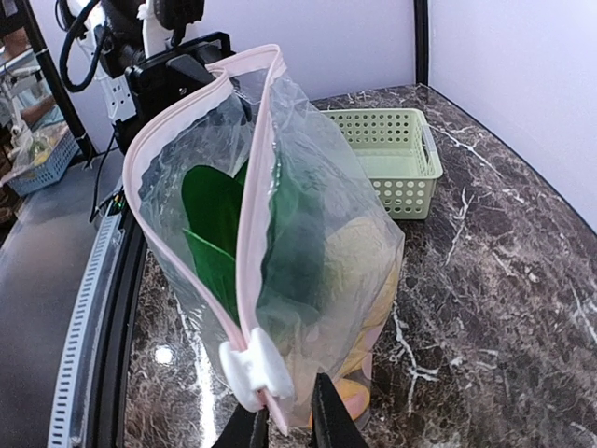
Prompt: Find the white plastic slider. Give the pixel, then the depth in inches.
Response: (252, 368), 3 inches

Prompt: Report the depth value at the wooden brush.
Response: There isn't a wooden brush in this view.

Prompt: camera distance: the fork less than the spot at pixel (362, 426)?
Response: I don't see a fork.

